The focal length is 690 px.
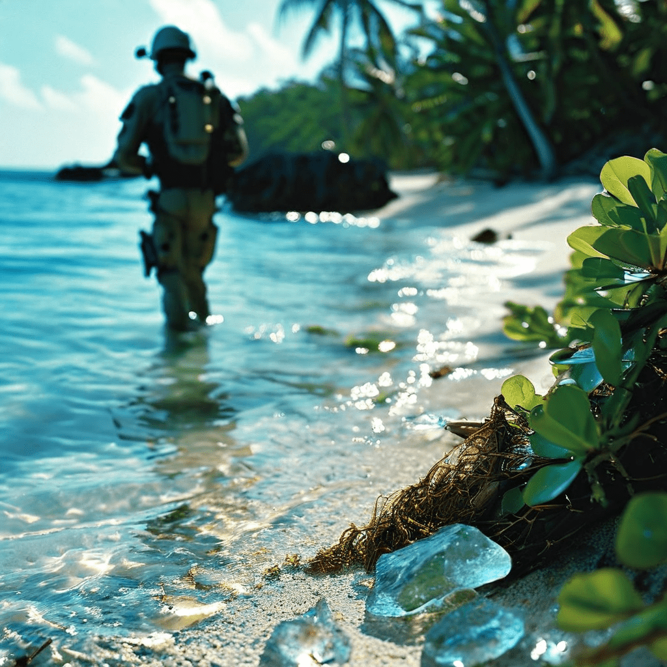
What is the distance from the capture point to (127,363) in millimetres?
4207

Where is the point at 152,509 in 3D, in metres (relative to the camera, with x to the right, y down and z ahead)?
(-0.59, 0.57, 2.23)

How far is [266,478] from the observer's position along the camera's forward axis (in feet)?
7.84

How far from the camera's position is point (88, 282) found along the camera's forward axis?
7.03 meters

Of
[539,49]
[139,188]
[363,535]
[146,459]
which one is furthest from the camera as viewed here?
[139,188]

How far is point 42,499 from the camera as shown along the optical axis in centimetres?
233

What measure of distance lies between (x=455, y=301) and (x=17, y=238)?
789cm

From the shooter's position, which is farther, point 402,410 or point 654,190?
point 402,410

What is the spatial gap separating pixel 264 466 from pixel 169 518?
1.56 feet

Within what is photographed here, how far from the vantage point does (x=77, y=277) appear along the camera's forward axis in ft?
24.1

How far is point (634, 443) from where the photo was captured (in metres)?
1.15

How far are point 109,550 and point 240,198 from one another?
15.4 m

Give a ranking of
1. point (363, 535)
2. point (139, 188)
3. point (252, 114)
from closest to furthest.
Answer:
point (363, 535)
point (139, 188)
point (252, 114)

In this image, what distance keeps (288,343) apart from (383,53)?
23822 mm

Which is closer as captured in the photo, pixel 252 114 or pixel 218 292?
pixel 218 292

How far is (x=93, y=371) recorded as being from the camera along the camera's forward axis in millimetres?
4031

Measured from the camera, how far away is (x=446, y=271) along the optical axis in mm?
6973

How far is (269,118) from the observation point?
51906 millimetres

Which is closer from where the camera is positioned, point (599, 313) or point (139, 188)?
point (599, 313)

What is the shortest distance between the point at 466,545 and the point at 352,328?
12.3 ft

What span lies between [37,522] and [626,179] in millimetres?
1933

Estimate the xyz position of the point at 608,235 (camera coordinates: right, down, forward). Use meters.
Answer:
(0.46, -0.16, 1.15)

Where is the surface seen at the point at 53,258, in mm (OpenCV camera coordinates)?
(-3435, -924, 8477)
